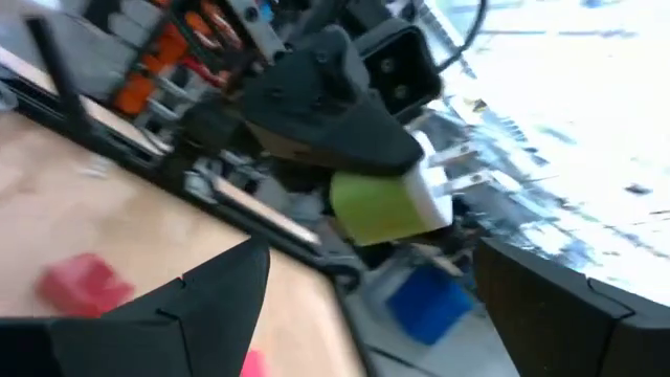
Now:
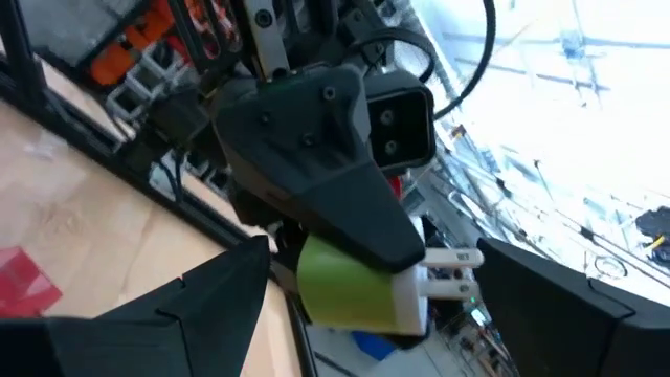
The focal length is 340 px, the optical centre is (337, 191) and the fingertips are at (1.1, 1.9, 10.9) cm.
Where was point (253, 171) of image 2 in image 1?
[279, 137]
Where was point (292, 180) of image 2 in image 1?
[311, 135]
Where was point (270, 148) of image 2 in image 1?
[288, 117]
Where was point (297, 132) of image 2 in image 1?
[307, 98]
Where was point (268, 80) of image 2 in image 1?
[270, 63]
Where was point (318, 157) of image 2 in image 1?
[328, 112]
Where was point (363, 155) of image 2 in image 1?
[362, 97]
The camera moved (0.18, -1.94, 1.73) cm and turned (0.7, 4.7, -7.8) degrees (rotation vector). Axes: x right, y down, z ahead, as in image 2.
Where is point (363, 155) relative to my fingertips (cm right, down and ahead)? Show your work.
In image 1: (362, 97)
Lens distortion: small
With the camera's turn undone = (362, 97) rotated by (-0.7, -4.7, 7.8) degrees = (346, 104)
Shift in y = 104 - 155 = -51 px
Pixels from centre = 104 - 191 = -87 px
Depth = (focal length × move down - pixels from centre × move ahead) / shift = (340 × (-1.94) - (-87) × 1.73) / (-51) = (-659.6 - (-150.51)) / (-51) = -509.09 / (-51) = 10.0 cm
Right of the camera = (x - centre x) × depth / focal length = (363 - 337) × 10.0 / 340 = 0.8 cm
Down from the camera = (y - centre y) × depth / focal length = (155 - 191) × 10.0 / 340 = -1.1 cm
Offset = (right, down, depth) - fingertips = (0.8, -1.1, 10.0) - (1.1, 1.9, 10.9) = (-0.3, -3.0, -0.9) cm
If I closed now, would that point be between the fingertips? no
